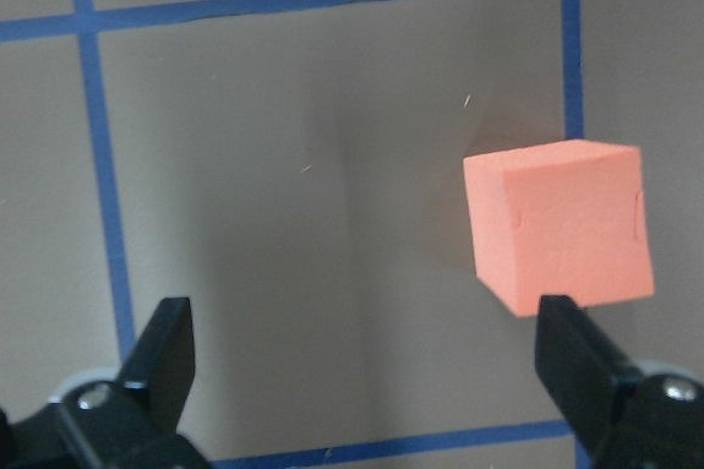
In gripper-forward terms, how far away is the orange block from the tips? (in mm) 84
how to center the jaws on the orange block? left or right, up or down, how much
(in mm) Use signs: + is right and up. 86, 0
